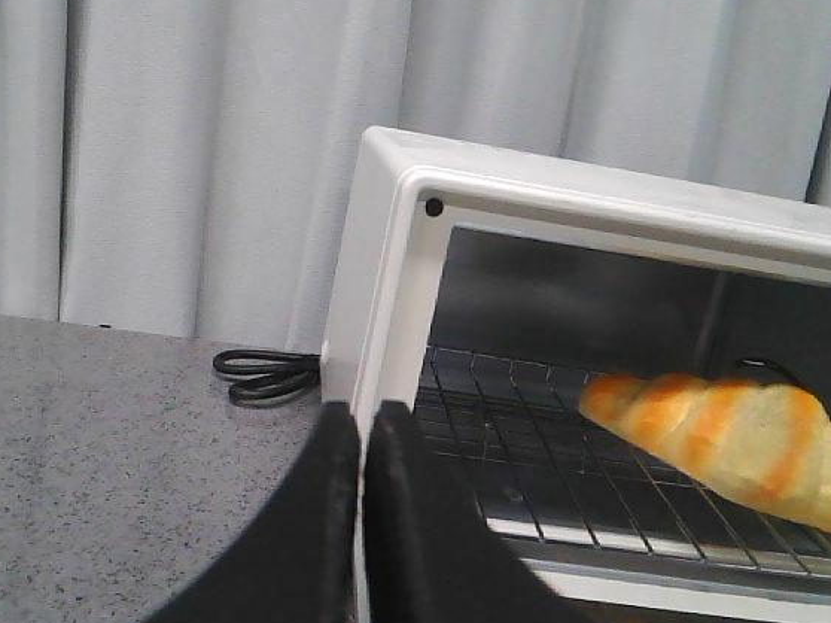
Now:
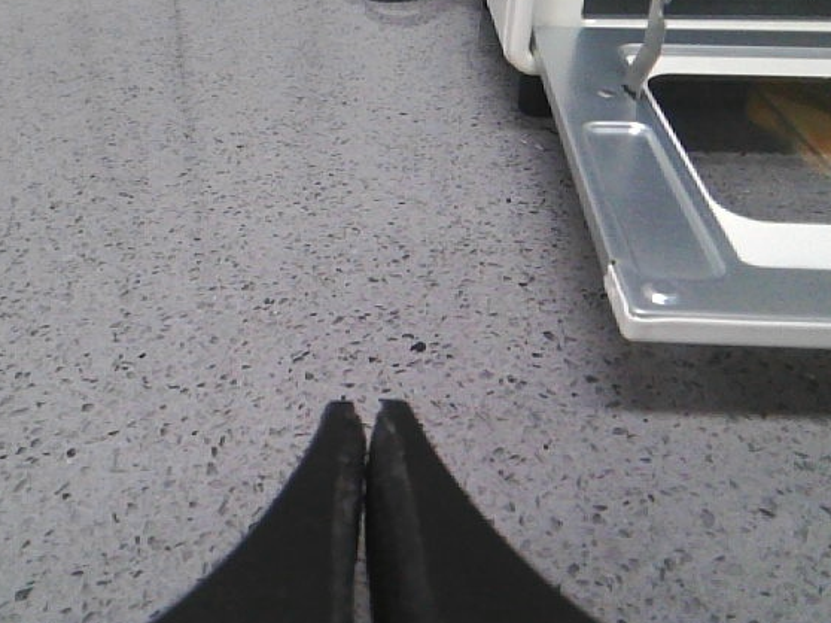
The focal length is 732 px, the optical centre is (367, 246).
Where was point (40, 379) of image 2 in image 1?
out of view
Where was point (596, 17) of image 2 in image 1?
hidden
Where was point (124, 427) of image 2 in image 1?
out of view
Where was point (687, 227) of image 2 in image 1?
out of view
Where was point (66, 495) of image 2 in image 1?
out of view
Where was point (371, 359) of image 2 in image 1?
out of view
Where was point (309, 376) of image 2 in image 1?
out of view
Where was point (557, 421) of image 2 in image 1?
out of view
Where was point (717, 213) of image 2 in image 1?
out of view
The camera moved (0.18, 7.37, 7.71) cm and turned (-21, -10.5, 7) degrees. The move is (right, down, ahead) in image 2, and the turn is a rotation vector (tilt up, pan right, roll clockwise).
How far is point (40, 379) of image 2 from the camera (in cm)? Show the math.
In image 1: out of view, so can't triangulate
Depth by eye ≈ 19.2 cm
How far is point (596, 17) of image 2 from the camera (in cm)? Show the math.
In image 1: hidden, so can't triangulate
Depth by eye ≈ 28.1 cm
